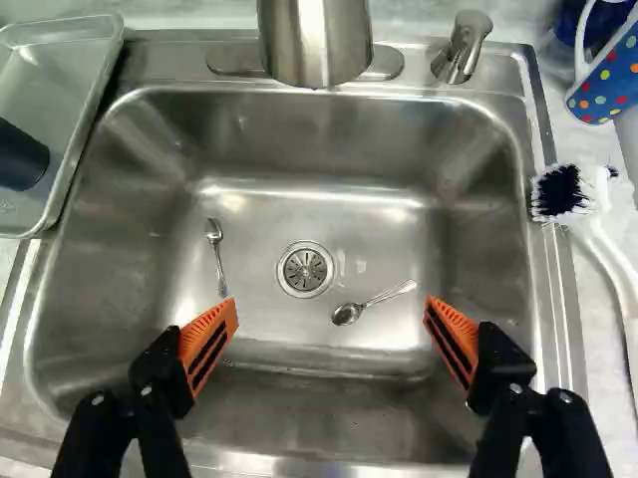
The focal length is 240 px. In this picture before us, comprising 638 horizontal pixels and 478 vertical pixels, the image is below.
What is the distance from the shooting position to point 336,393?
1.103ft

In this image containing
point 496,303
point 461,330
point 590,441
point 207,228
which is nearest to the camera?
point 590,441

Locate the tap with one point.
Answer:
[314, 40]

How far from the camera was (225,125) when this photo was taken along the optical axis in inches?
14.56

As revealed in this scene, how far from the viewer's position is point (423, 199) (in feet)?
1.508

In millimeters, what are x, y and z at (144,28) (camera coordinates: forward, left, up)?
(337, 270, 323)

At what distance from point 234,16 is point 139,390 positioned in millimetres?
456

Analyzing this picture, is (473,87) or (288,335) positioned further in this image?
(288,335)

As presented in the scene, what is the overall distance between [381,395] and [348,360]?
8.5cm

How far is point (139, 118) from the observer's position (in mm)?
337

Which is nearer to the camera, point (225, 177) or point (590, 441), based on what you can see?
point (590, 441)

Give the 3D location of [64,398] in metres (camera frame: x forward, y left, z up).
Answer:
(0.249, 0.289, -0.165)

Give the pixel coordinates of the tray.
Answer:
[75, 124]

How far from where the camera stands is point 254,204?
0.484 meters

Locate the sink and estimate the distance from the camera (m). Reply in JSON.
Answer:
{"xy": [299, 119], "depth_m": 0.349}

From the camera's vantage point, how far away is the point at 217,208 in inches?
18.98

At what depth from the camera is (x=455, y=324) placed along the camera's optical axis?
141 millimetres

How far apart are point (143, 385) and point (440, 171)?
44.1 centimetres

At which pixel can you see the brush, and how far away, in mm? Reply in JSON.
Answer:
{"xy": [573, 194], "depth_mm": 219}

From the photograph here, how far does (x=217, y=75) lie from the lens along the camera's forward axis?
0.316 meters

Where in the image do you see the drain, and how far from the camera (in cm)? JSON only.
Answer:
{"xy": [305, 269], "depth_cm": 46.5}

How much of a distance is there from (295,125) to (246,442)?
39.6cm
